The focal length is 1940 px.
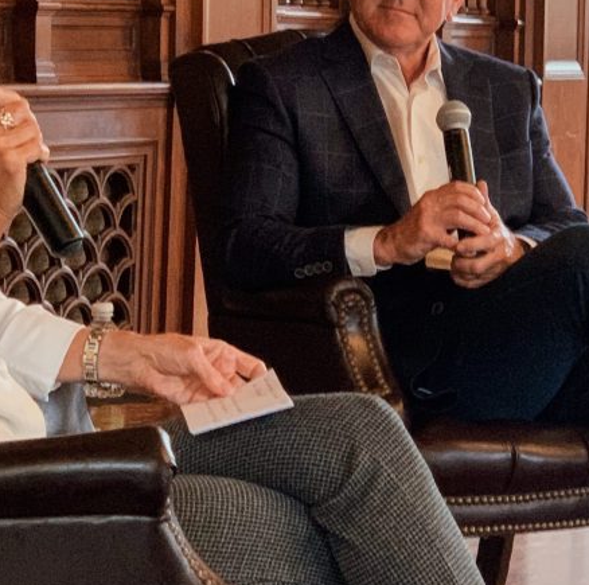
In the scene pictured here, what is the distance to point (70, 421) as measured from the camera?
2.35m

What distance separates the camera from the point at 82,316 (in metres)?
4.02

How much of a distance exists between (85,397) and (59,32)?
172cm

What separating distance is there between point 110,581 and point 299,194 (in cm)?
154

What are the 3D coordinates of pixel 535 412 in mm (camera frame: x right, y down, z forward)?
(367, 181, 2992)

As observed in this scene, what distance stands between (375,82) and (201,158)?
327mm

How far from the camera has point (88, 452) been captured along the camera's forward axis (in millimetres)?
1727

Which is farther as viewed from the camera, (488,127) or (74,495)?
(488,127)

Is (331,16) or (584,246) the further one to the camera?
(331,16)

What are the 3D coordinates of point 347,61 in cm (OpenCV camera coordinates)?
(9, -39, 327)

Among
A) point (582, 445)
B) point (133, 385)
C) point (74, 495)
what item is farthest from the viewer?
point (582, 445)

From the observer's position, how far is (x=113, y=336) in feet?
7.49

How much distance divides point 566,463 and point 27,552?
128 cm

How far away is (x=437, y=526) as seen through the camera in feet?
7.02

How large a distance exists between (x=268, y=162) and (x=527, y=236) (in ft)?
1.52

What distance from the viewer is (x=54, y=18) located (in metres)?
3.90

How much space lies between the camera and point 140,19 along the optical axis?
4124 mm

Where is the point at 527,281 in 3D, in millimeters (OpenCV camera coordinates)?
(354, -17, 2973)

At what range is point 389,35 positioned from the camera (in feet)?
10.7

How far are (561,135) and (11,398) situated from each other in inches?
140

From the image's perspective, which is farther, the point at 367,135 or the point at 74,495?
the point at 367,135

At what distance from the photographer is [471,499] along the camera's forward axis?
2824 millimetres

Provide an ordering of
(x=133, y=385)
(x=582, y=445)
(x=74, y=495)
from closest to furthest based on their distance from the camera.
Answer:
(x=74, y=495)
(x=133, y=385)
(x=582, y=445)
